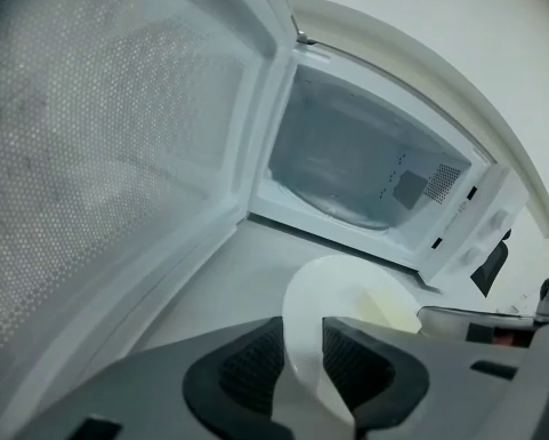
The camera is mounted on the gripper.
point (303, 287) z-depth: 12.2 cm
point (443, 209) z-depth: 19.5 cm
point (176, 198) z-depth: 12.4 cm
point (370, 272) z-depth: 13.9 cm
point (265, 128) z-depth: 19.7 cm
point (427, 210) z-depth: 23.1 cm
